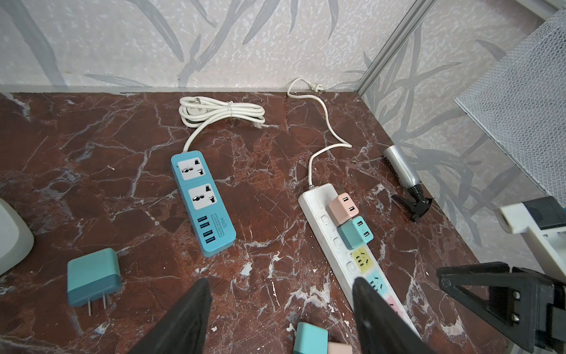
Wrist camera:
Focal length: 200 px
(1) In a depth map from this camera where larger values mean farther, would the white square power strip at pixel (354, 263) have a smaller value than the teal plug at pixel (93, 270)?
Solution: no
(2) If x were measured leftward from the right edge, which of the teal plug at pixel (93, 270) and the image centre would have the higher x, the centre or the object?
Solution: the object
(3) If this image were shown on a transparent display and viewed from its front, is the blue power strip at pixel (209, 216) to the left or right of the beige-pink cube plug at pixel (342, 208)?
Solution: left
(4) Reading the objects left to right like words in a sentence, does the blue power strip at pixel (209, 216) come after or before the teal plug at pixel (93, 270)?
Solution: after
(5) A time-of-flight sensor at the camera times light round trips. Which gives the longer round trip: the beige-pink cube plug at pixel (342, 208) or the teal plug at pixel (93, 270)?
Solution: the beige-pink cube plug
